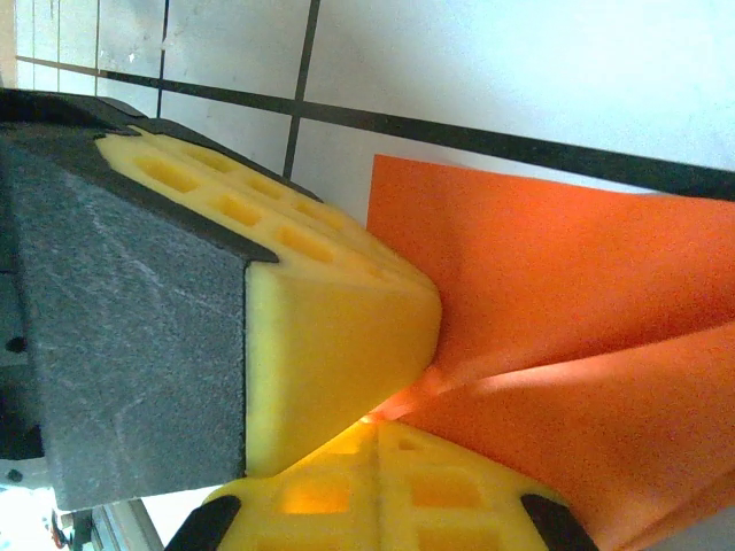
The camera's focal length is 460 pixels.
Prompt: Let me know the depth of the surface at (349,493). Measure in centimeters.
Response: 6.5

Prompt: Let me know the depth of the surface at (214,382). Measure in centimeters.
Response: 6.2

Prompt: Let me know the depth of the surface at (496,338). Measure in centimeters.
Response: 7.7

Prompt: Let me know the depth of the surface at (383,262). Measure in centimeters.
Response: 8.1

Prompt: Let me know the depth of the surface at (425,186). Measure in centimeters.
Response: 8.7

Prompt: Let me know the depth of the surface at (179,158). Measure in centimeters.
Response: 7.7

